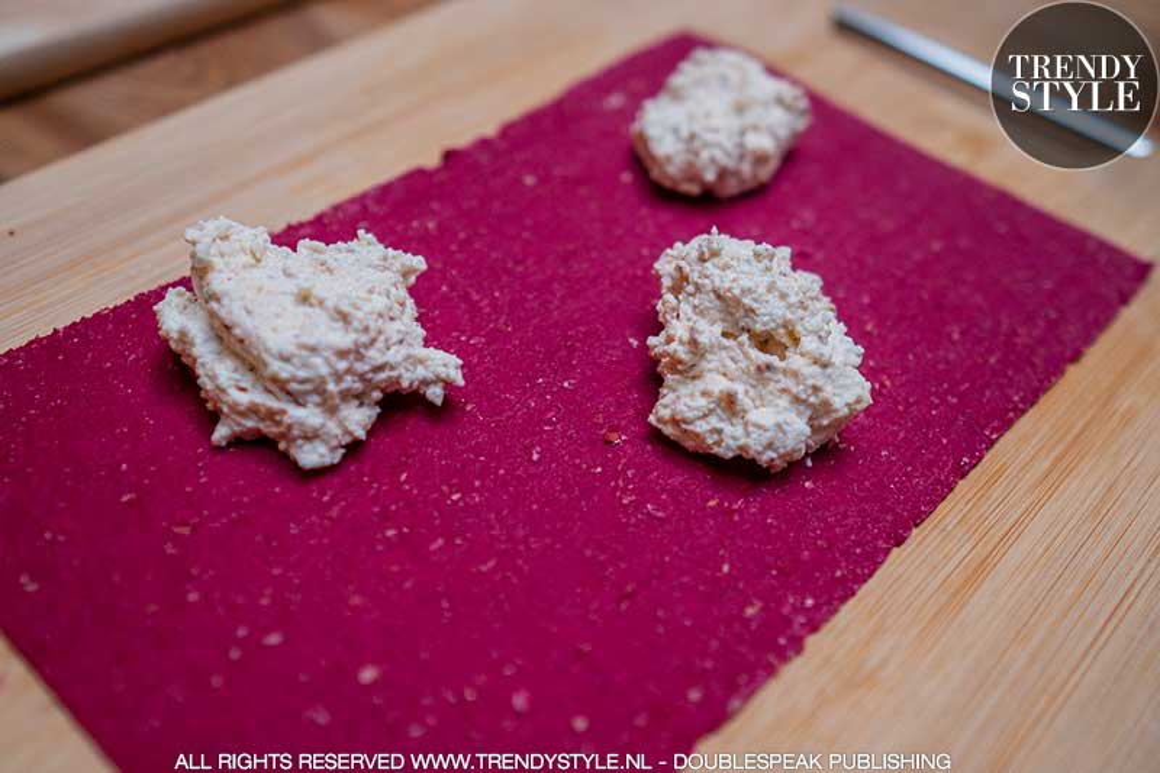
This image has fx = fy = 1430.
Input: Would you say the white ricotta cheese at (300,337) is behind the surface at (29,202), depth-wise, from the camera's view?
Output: no
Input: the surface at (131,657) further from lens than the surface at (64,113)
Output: no
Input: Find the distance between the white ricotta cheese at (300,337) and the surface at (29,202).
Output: 6.9 cm
